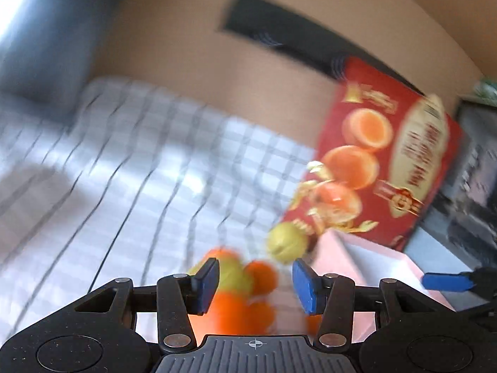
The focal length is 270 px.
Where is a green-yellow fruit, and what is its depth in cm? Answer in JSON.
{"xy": [288, 243], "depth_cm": 37.0}
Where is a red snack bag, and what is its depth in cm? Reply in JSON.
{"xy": [388, 142], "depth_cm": 40.1}
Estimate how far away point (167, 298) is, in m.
0.080
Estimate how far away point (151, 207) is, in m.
0.374
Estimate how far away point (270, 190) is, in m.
0.506
